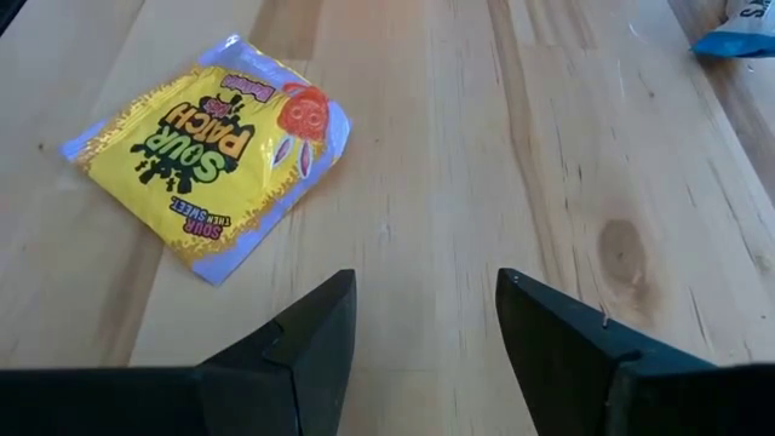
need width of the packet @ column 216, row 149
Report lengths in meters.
0.072 m
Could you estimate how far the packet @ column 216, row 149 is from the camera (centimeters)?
12.8 cm
